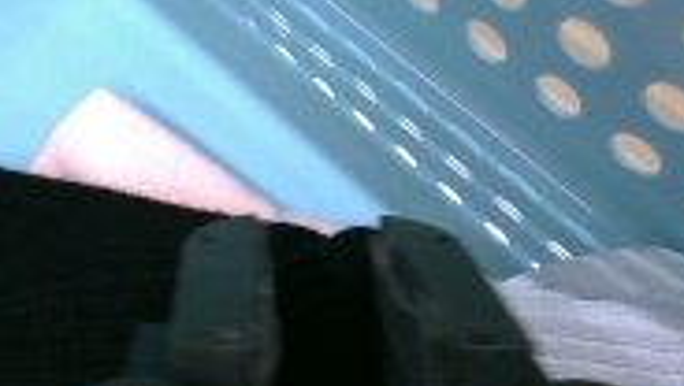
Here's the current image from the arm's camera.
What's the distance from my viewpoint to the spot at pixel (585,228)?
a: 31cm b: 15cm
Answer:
b
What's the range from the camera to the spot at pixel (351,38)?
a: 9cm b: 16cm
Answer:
b
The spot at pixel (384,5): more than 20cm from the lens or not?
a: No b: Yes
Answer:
a
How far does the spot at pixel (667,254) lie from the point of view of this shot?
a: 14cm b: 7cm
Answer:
a
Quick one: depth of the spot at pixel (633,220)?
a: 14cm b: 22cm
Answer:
a
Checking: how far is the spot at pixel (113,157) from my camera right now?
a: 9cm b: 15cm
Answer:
b
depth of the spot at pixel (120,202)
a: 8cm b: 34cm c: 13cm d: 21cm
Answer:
c
